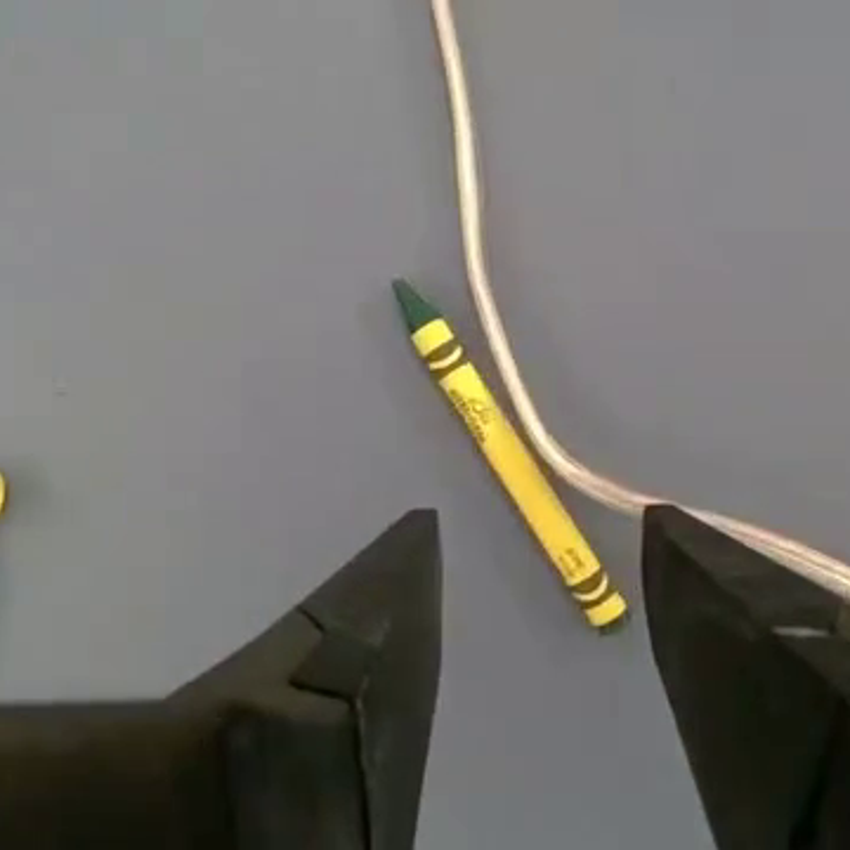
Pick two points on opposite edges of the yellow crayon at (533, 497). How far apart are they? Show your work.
Actual size ≈ 9.3 cm
Edge pixels: (395, 281), (615, 626)
Apparent size = √((615 - 395)² + (626 - 281)²) = 409 px
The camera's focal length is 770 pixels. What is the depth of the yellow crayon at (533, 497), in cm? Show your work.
Distance = focal length · actual size / apparent size = 770 · 9.3 / 409 = 17.5 cm
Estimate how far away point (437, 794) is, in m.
0.173
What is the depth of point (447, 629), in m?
0.176
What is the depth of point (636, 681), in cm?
17.6
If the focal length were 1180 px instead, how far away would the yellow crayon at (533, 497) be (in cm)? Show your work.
Distance = focal length · actual size / apparent size = 1180 · 9.3 / 409 = 26.8 cm
